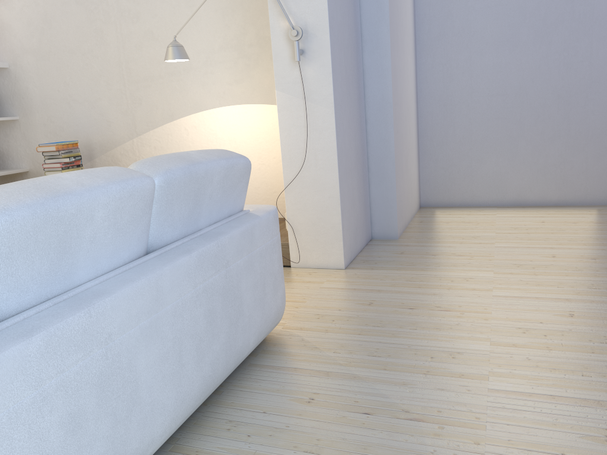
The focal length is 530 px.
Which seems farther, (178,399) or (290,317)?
(290,317)

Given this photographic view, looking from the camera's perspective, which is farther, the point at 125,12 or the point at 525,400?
the point at 125,12

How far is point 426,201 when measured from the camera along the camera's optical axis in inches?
189

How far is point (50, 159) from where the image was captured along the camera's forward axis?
414cm

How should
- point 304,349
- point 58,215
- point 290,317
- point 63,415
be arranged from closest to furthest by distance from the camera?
point 63,415 → point 58,215 → point 304,349 → point 290,317

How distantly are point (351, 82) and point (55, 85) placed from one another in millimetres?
2703

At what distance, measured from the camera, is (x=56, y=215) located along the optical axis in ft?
3.96

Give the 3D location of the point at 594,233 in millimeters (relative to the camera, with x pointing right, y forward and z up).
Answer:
(1955, 3534, -38)

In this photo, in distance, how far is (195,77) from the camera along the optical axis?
4.01 meters

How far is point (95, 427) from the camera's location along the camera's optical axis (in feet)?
4.02

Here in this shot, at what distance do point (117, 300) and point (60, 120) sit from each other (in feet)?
12.5

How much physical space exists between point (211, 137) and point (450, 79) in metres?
2.09

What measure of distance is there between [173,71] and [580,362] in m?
3.40

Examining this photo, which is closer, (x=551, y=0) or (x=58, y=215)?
(x=58, y=215)

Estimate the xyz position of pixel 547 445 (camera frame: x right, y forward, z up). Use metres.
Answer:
(0.69, 1.48, -0.61)

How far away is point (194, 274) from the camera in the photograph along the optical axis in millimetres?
1615

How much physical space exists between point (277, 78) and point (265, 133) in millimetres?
899

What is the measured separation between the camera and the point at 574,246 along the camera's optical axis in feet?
10.8

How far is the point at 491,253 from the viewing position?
10.7ft

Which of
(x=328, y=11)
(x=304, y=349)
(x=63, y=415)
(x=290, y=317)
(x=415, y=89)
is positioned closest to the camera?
(x=63, y=415)

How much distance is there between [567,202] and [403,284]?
92.4 inches

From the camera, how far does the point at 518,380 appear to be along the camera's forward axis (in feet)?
5.96

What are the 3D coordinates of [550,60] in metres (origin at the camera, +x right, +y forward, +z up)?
(1.98, 4.21, 1.33)
